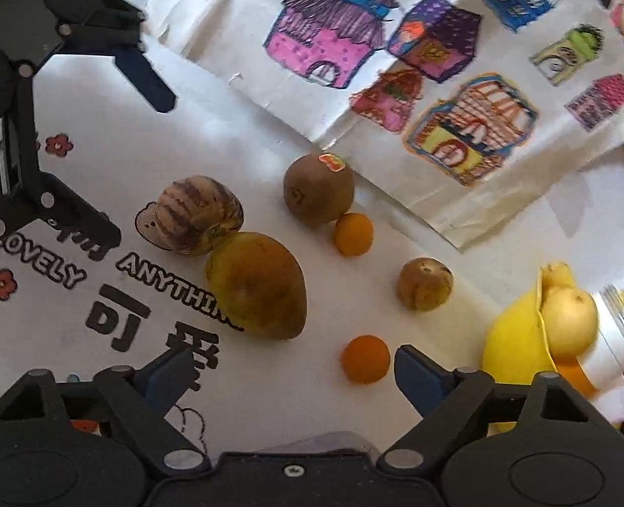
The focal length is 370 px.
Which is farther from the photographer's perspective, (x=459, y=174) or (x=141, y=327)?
(x=459, y=174)

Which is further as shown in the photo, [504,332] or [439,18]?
[504,332]

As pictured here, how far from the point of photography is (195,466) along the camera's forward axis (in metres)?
0.051

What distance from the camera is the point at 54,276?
0.172m

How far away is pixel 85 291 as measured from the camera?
180 millimetres

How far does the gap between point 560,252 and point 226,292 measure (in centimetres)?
35.2

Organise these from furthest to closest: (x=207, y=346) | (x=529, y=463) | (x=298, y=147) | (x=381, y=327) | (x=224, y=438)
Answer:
(x=298, y=147) → (x=381, y=327) → (x=207, y=346) → (x=224, y=438) → (x=529, y=463)

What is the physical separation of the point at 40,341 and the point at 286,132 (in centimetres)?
24.7

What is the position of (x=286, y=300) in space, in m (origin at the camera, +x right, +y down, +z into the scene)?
(-0.014, 0.026, 0.203)

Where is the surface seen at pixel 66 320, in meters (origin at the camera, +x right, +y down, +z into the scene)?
(-0.129, 0.035, 0.166)

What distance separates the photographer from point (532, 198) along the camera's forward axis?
12.23 inches

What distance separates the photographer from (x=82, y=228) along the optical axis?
151mm

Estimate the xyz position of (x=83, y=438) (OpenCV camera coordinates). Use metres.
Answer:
(-0.040, 0.033, 0.052)

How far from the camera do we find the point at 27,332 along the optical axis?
0.150 metres

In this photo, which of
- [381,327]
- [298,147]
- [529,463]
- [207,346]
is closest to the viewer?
[529,463]

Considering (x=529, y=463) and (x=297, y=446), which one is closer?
(x=529, y=463)

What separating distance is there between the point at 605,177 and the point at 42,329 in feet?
1.473

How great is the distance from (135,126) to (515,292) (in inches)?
16.83

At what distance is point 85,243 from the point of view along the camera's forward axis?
192mm

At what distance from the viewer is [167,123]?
0.892ft

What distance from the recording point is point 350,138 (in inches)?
11.74

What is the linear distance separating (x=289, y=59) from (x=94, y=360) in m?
0.245

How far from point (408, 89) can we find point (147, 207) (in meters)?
0.207
